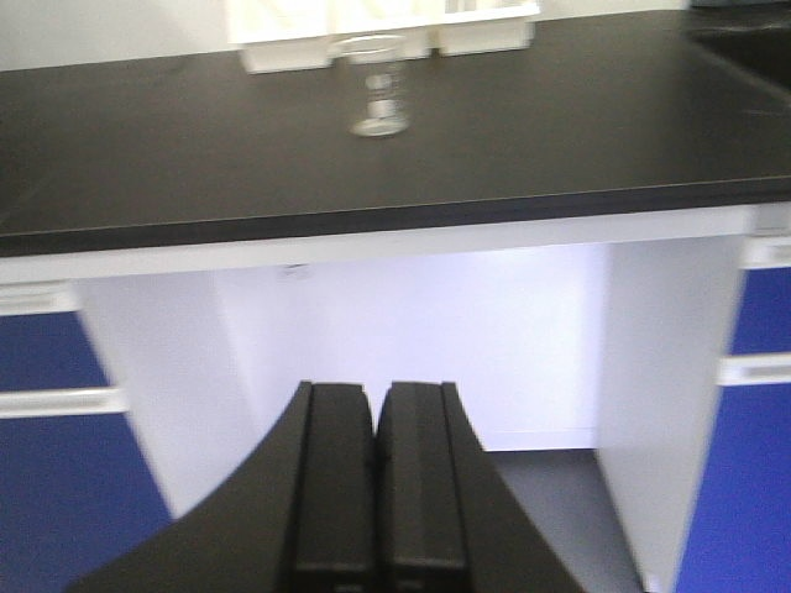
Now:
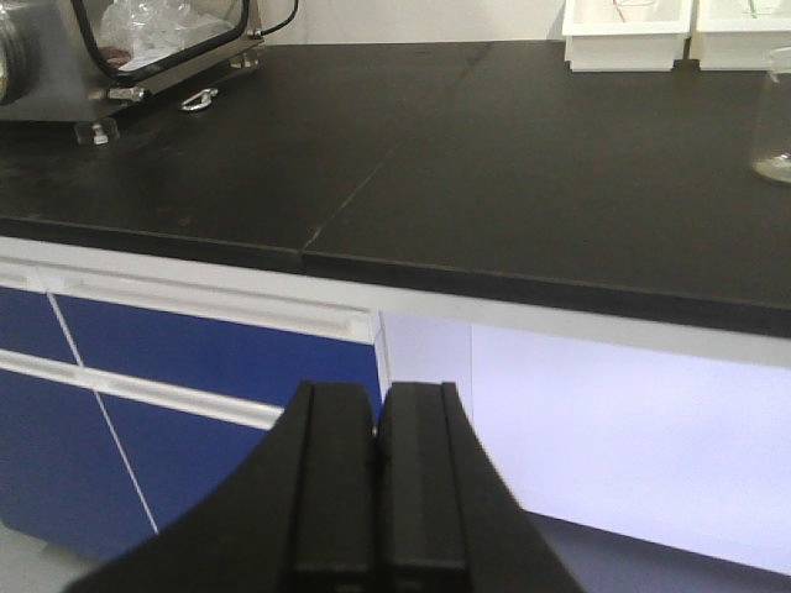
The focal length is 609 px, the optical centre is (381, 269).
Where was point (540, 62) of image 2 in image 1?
[229, 68]
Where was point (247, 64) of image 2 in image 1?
out of view
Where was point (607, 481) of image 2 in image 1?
hidden
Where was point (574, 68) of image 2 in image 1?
[251, 71]
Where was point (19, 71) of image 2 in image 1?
out of view
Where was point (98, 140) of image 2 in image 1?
out of view
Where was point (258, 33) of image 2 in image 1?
out of view
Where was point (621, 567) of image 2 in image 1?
hidden
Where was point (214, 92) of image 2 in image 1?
out of view
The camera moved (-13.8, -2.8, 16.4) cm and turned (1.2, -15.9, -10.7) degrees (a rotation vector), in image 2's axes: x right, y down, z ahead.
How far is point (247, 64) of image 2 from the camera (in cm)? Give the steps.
Same point in image 1: out of view, so can't triangulate
Depth ≈ 112.5 cm
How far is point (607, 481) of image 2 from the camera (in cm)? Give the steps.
Same point in image 1: hidden, so can't triangulate
Depth ≈ 100.7 cm
